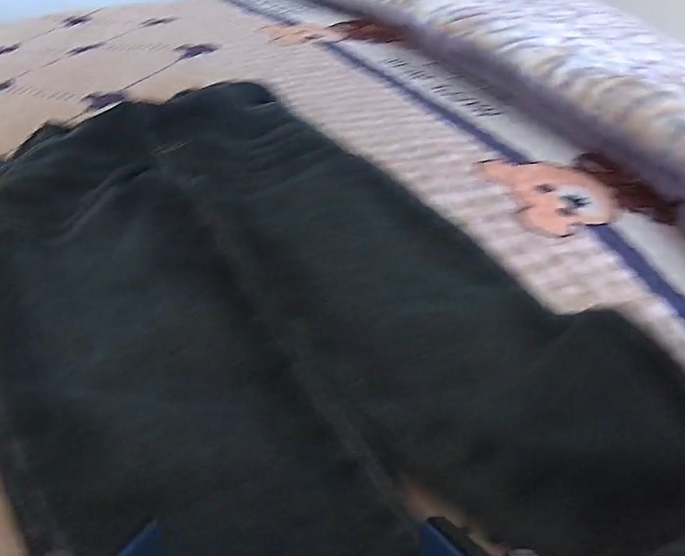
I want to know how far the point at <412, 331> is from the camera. 34.4 cm.
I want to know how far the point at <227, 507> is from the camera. 23.5 cm.
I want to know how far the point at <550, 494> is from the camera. 25.4 cm.
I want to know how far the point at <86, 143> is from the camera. 46.4 cm.
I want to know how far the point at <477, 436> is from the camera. 28.4 cm.
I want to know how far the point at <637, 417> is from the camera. 28.4 cm.
